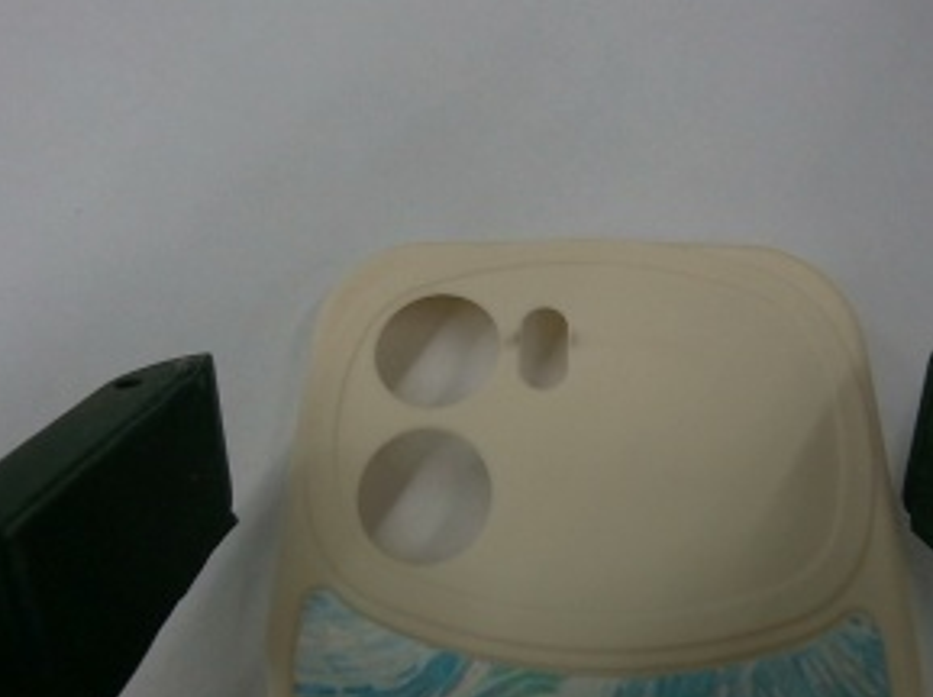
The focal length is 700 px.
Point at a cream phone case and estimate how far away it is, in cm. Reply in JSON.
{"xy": [585, 485], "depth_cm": 9.7}
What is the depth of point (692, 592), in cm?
9.1
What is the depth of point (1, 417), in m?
0.118
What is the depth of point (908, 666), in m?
0.088
